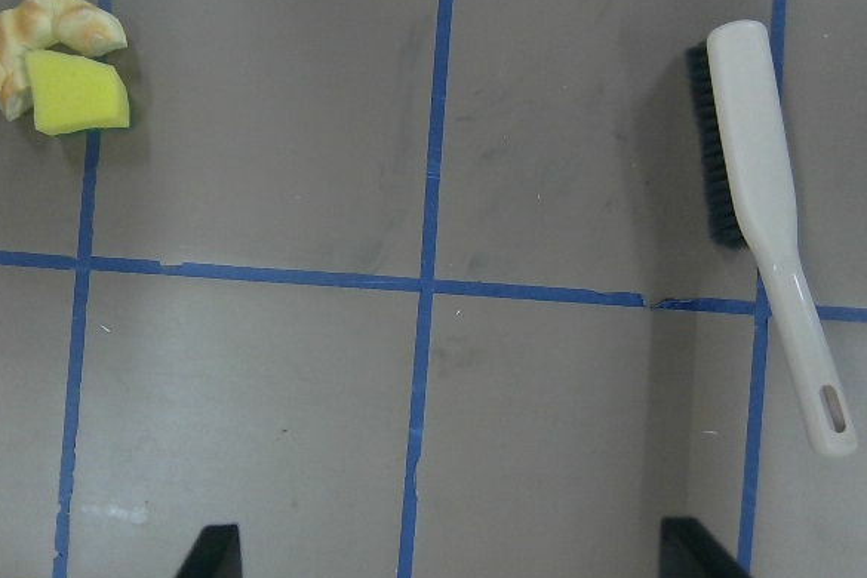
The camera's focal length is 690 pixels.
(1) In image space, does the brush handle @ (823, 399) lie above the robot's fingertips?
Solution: yes
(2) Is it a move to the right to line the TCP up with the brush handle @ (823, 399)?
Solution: yes
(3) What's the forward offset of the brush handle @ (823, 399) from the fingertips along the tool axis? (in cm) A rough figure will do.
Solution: ~26 centimeters
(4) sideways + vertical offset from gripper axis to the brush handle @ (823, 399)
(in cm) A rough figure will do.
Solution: right by 25 centimeters, then down by 4 centimeters
